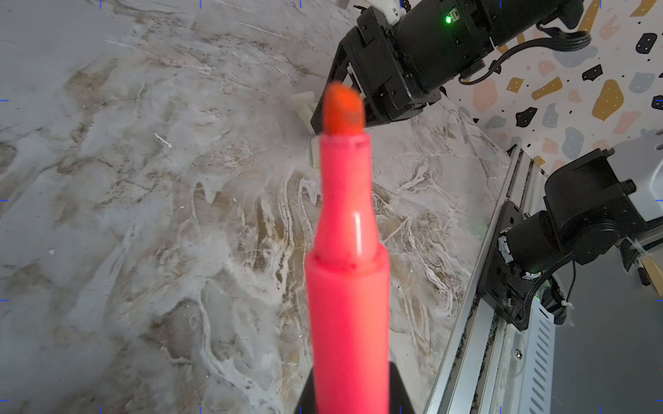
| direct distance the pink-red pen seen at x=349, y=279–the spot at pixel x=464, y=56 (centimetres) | 20.9 |
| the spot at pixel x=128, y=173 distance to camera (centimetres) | 24.2 |
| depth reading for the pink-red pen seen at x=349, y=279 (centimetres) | 4.9 |
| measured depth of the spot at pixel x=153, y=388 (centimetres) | 18.0 |
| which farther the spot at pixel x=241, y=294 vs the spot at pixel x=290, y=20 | spot at pixel x=290, y=20 |
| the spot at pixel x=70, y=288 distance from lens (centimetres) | 19.2 |
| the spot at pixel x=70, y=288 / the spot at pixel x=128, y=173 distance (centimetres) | 8.6 |
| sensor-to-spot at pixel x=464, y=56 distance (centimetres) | 20.1 |
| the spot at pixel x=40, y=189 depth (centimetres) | 21.5 |
